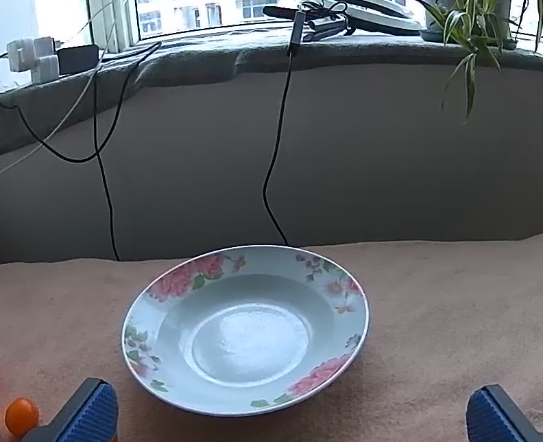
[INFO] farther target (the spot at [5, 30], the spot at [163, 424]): The spot at [5, 30]
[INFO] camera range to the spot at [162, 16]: 119.9 cm
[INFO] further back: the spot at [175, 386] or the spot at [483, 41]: The spot at [483, 41]
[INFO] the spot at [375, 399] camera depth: 25.1 cm
